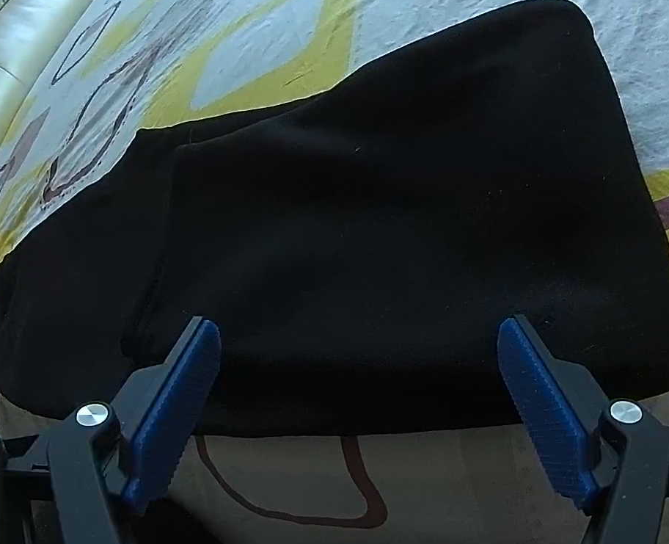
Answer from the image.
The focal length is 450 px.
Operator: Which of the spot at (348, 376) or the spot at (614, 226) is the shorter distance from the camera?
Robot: the spot at (614, 226)
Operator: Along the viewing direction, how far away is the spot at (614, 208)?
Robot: ~13.1 centimetres
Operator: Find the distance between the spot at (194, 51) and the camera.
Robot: ~43.9 centimetres
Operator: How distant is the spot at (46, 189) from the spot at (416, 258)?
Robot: ~60.3 centimetres
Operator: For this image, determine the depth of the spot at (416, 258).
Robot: ~17.5 centimetres
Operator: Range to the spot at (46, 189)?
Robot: ~55.6 centimetres
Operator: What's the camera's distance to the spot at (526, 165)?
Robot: ~15.4 centimetres
